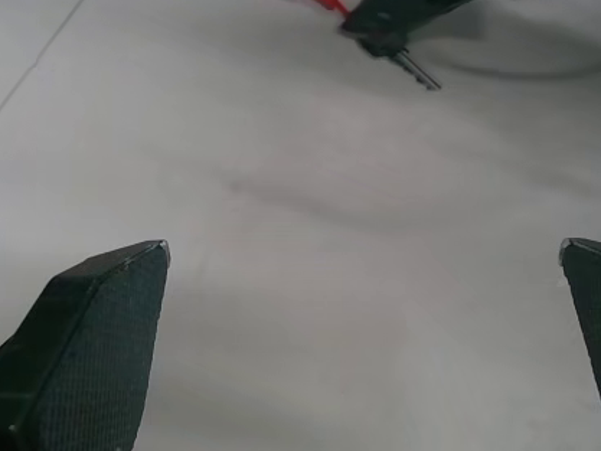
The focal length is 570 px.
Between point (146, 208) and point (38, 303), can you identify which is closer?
point (38, 303)

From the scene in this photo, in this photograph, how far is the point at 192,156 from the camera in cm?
25.6

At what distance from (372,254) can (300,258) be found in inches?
1.12

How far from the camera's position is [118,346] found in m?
0.079

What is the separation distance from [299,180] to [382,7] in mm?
98

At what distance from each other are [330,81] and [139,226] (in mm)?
114

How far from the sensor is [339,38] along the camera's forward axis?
28.9 cm

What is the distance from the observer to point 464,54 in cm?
28.1

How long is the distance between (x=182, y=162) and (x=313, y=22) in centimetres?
10.6

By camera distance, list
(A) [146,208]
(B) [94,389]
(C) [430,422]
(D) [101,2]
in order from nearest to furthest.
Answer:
(B) [94,389] → (C) [430,422] → (A) [146,208] → (D) [101,2]

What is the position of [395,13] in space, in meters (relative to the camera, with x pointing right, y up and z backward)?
(0.045, 0.101, -0.271)

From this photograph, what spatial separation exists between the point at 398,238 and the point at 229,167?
80mm

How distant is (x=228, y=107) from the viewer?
0.269 m

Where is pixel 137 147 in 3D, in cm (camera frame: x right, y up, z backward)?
(-7.4, 3.5, -26.0)

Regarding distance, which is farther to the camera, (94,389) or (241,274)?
(241,274)

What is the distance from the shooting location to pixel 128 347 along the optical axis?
0.082 metres

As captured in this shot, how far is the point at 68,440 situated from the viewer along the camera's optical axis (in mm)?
65

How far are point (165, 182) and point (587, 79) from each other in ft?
0.665

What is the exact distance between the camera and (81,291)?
0.242ft

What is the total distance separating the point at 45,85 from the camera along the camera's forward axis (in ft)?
0.937

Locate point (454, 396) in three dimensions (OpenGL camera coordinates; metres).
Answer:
(0.052, -0.059, -0.192)

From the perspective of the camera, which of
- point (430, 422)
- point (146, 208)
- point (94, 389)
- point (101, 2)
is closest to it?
point (94, 389)

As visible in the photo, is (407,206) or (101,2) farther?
(101,2)
